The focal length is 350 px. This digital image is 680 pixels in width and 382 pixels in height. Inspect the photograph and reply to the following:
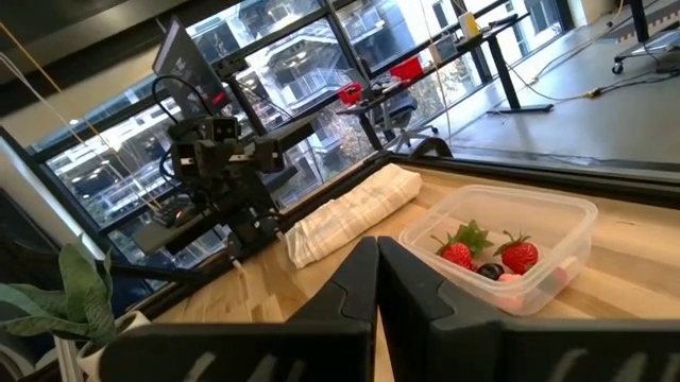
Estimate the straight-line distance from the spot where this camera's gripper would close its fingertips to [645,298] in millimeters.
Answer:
262

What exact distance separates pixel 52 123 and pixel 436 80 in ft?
12.501

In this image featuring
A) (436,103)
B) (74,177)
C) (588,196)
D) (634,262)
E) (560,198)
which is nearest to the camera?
(634,262)

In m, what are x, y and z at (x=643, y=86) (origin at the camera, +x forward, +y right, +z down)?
(2.528, 2.206, -0.788)

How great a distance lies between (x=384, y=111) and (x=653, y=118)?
2037mm

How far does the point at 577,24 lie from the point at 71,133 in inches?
228.59

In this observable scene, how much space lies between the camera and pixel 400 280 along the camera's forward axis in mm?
77

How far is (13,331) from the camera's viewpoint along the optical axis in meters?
0.460

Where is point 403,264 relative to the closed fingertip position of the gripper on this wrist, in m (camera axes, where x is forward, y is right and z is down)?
(-0.025, 0.004, -0.001)

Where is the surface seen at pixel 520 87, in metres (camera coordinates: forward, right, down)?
(3.740, 1.907, -1.150)

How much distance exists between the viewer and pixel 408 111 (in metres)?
3.591

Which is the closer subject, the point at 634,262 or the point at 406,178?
the point at 634,262

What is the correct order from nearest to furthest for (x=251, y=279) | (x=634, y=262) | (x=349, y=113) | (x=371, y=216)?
1. (x=634, y=262)
2. (x=371, y=216)
3. (x=251, y=279)
4. (x=349, y=113)

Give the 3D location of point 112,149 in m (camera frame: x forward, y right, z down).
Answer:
(3.242, -2.215, -0.415)

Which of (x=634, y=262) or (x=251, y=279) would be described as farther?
(x=251, y=279)

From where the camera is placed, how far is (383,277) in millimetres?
87

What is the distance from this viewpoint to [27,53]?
110.12 inches

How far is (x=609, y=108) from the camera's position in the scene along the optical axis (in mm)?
2505

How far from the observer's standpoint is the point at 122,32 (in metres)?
3.156

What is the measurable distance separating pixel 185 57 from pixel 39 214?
9.228 feet

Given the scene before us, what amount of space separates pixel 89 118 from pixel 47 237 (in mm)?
1136

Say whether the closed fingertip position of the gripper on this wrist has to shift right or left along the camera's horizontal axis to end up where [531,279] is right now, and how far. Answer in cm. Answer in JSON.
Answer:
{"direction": "right", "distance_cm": 13.0}

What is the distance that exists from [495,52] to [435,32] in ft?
3.323

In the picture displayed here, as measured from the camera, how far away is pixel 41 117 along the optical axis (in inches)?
121.02

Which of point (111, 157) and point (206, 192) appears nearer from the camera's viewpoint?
point (206, 192)

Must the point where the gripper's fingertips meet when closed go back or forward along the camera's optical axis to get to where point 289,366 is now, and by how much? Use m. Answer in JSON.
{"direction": "back", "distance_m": 0.074}

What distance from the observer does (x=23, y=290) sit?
1.594 feet
